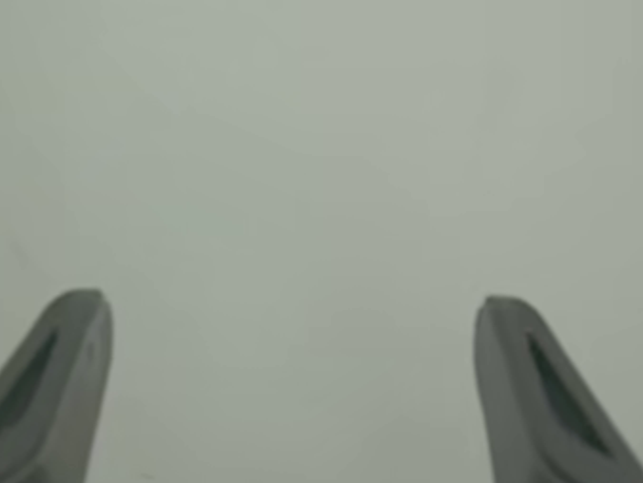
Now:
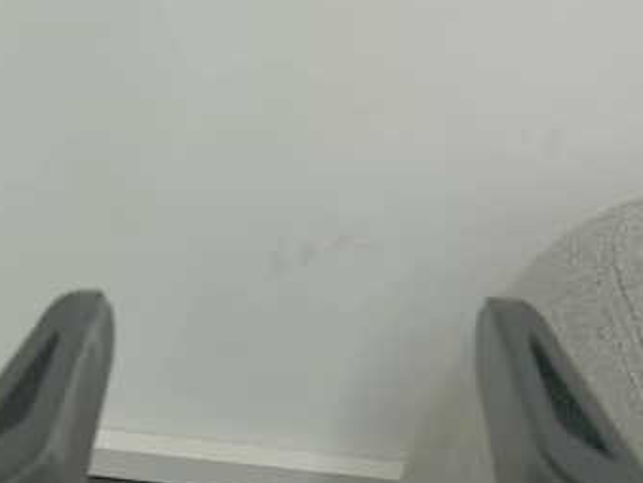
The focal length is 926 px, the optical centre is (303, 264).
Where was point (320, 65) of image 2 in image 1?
hidden
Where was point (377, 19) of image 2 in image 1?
[583, 339]
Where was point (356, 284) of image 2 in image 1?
out of view
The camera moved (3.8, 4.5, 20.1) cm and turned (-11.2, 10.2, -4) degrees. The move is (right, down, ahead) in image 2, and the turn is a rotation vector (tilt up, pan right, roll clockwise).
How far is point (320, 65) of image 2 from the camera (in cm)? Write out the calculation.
In image 1: hidden, so can't triangulate
Estimated depth ≈ 41.0 cm
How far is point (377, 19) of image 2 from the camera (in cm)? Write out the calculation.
In image 1: (583, 339)
Lens distortion: small
Without the rotation = (583, 339) rotated by (11.2, -10.2, 4) degrees = (411, 171)
Disparity in y = 171 − 19 = 152 px
Pixels from centre = 171 − 264 = -93 px
Depth = (focal length × move down − pixels from centre × move ahead) / disparity = (926 × 4.5 − (-93) × 20.1) / 152 = (4167 − (-1869.3)) / 152 = 6036.3 / 152 = 39.7 cm
